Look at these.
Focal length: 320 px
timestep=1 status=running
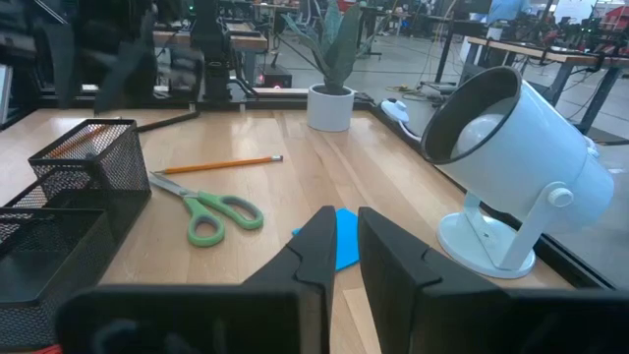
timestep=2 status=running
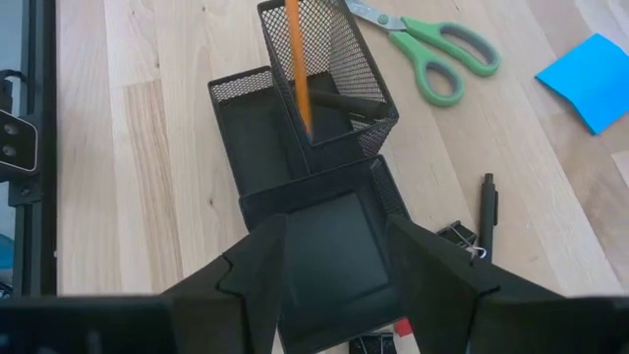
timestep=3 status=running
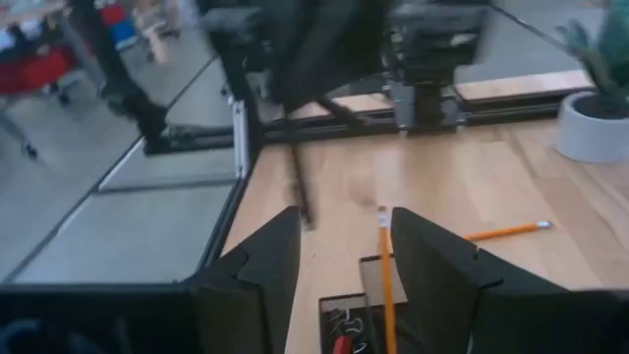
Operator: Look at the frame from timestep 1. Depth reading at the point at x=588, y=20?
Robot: It's roughly 109.5 inches from the lens.
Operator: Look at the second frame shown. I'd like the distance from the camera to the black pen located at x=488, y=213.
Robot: Roughly 10.1 inches from the viewpoint.
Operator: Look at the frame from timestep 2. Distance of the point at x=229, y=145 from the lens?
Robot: It's about 10.5 inches away.
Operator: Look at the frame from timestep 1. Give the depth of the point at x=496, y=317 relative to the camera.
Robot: The depth is 1.5 inches.
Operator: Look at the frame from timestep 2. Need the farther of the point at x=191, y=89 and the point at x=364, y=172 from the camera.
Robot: The point at x=191, y=89 is more distant.
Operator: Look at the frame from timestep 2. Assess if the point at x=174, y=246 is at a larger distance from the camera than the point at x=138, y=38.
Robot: no
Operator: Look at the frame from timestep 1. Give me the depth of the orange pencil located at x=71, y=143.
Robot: The orange pencil located at x=71, y=143 sits about 12.0 inches away.
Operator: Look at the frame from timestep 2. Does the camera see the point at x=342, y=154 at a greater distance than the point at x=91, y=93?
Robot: no
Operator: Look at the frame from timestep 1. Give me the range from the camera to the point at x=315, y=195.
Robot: The depth is 17.3 inches.
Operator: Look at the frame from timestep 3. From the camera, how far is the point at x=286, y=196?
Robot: It's about 22.1 inches away.
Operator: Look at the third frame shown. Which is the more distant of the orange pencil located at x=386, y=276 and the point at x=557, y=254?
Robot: The more distant is the point at x=557, y=254.
